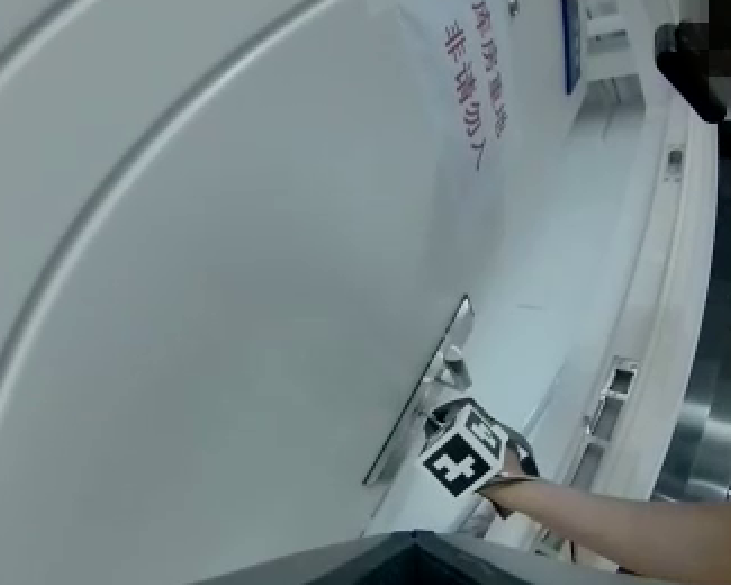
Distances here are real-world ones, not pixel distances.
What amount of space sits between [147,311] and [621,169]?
56.60 inches

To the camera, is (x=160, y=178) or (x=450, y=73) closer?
(x=160, y=178)

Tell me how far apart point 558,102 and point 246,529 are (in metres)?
0.954

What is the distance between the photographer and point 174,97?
17.1 cm

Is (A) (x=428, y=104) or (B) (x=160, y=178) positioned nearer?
(B) (x=160, y=178)

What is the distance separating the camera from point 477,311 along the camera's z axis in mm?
602

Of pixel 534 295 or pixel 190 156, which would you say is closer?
pixel 190 156

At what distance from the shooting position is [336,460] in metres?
0.377

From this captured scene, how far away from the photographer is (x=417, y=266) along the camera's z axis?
407mm

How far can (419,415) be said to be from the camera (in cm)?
50.3

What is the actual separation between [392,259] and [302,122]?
0.556 feet

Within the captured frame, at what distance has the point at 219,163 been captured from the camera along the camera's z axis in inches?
7.95

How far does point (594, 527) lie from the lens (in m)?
0.226

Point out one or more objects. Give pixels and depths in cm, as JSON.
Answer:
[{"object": "red-lettered notice", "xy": [468, 82], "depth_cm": 38.0}]

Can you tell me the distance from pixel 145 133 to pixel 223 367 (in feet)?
0.514

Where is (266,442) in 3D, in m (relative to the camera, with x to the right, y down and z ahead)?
(-0.093, 0.132, 0.284)

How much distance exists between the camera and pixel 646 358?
15.28 inches

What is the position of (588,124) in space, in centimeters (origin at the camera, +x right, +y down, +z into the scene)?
(96.9, -81.1, 133.5)
